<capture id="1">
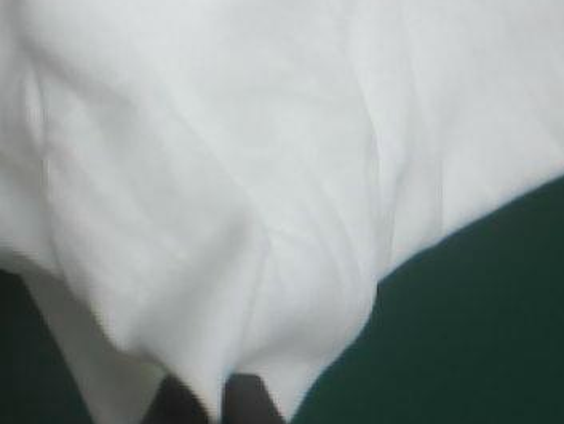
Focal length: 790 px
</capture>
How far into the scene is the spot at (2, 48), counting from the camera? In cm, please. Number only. 17.3
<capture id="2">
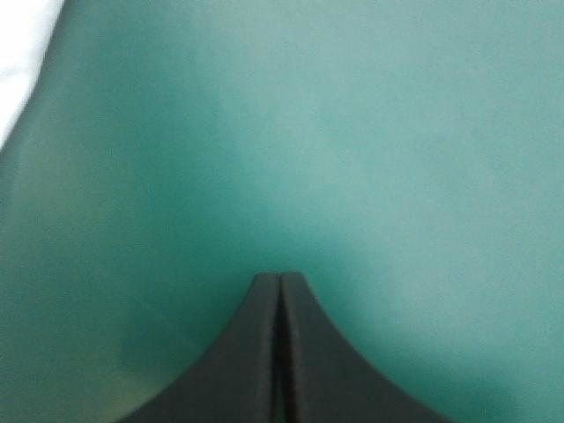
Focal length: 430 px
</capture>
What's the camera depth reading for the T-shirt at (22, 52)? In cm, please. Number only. 14.4
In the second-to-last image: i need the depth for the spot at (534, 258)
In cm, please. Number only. 30.6
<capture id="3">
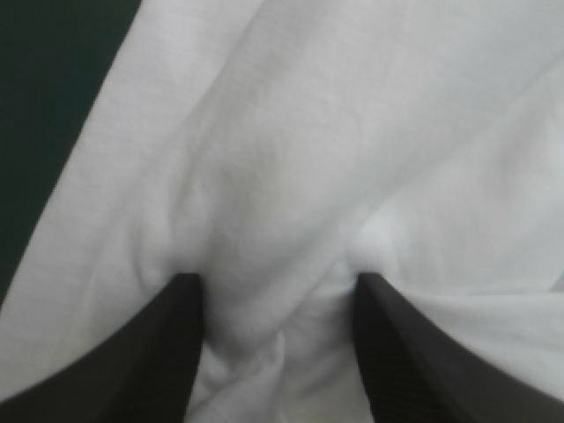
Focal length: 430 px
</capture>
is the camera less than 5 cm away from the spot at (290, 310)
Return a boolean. False
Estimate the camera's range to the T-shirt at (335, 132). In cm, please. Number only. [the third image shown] 11.2
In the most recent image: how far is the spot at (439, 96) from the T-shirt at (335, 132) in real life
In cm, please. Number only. 2.9
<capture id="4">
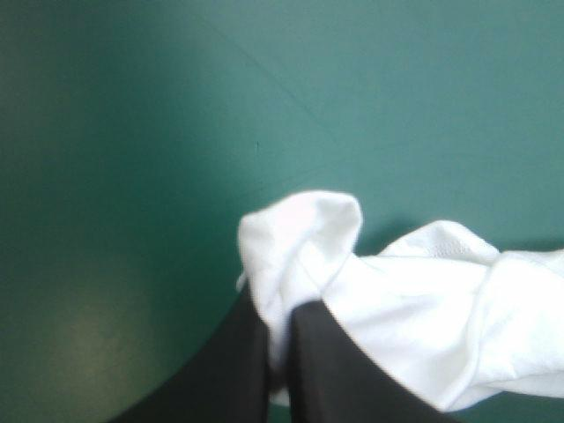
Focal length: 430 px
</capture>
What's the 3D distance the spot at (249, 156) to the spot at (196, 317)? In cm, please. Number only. 9.4
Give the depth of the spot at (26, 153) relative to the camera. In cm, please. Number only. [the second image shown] 13.8
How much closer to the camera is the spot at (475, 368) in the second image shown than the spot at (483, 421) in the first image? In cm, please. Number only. 19.0
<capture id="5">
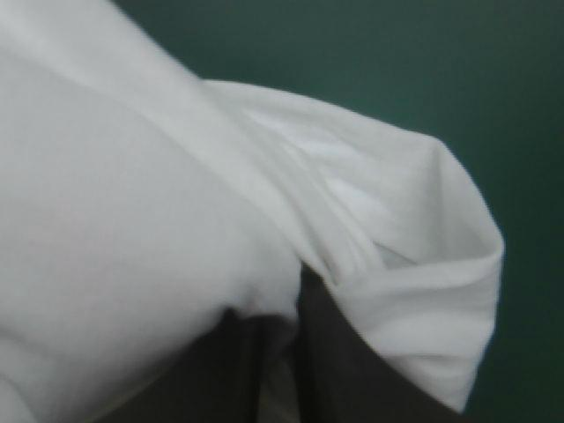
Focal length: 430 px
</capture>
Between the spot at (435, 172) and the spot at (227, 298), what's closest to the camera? spot at (227, 298)
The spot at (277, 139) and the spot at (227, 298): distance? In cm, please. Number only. 4.5
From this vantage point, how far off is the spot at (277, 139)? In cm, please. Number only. 12.1
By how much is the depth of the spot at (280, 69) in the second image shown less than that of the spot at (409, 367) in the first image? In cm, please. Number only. 15.7
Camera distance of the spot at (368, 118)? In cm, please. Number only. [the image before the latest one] 25.1
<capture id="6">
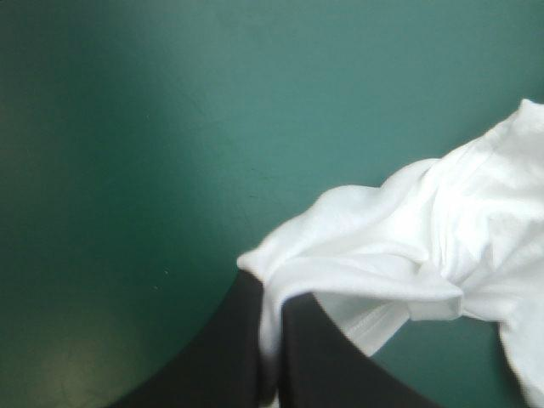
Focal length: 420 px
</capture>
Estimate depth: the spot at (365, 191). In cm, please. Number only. 34.1
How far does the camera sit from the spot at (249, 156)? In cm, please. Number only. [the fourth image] 24.6
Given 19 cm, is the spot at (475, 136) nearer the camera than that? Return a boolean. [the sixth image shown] False
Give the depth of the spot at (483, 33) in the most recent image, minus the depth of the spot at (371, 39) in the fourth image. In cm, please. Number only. 13.3
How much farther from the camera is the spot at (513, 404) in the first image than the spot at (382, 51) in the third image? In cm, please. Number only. 19.8
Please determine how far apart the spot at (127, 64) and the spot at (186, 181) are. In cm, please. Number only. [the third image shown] 3.4
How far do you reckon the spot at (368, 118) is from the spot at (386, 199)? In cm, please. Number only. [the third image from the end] 4.8
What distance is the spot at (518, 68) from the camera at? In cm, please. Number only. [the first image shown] 27.1
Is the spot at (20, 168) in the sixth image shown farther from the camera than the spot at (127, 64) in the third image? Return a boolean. True
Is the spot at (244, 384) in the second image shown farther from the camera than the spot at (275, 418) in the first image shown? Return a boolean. False
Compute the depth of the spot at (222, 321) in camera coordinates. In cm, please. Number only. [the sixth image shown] 8.5
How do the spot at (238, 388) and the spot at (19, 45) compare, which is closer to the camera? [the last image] spot at (238, 388)
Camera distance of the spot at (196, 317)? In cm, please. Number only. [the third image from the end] 24.1
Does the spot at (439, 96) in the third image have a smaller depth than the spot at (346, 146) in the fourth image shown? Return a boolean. True
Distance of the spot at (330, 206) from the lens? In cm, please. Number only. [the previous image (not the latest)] 12.0
